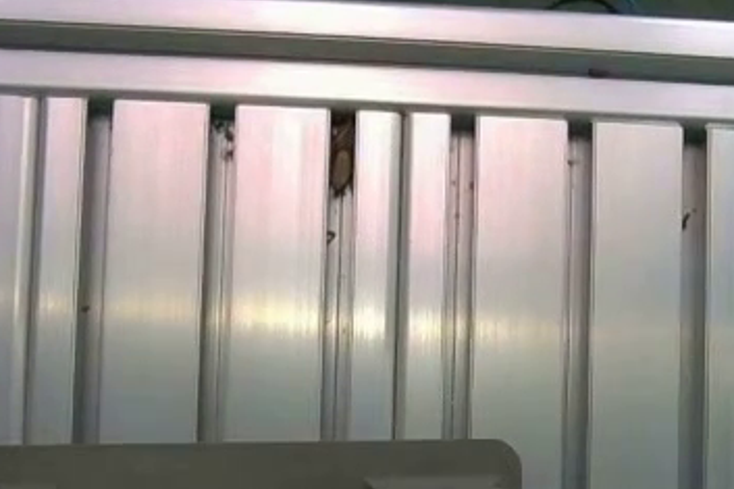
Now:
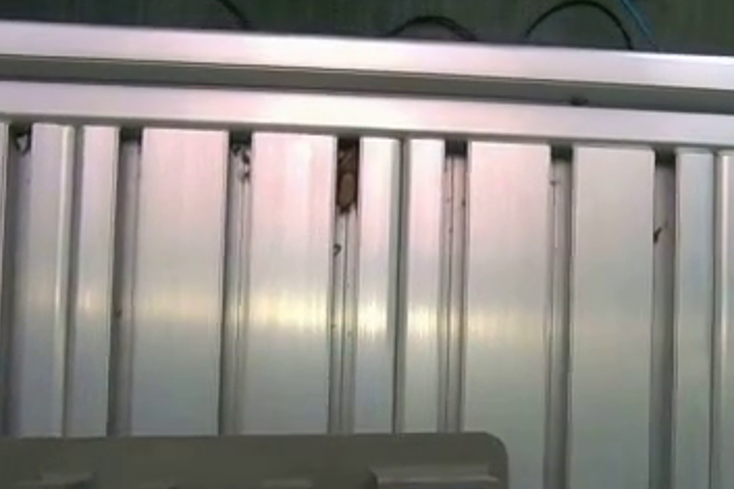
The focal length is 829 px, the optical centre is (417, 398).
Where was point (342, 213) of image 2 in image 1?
[336, 196]
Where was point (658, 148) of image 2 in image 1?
[686, 124]
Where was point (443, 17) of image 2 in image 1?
hidden
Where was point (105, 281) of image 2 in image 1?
[70, 272]
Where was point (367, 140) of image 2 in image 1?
[363, 114]
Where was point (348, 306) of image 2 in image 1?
[342, 300]
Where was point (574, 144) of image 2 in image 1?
[594, 119]
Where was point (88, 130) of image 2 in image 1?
[52, 102]
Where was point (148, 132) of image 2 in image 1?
[120, 104]
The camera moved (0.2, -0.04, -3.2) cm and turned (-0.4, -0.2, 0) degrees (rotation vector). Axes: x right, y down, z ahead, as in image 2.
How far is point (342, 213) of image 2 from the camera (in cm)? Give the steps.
Same point in image 1: (336, 196)
Lens distortion: small
Without the rotation = (336, 196) rotated by (0.4, 0.2, 0) degrees = (339, 190)
Disparity in y = 190 - 213 = -23 px
Pixels from centre = 190 - 398 = -208 px
Depth = (focal length × move down - pixels from centre × move ahead) / disparity = (829 × (-0.04) - (-208) × (-3.2)) / (-23) = (-33.16 - 665.6) / (-23) = -698.76 / (-23) = 30.4 cm
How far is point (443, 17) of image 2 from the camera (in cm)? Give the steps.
Same point in image 1: hidden, so can't triangulate
Depth ≈ 117.1 cm
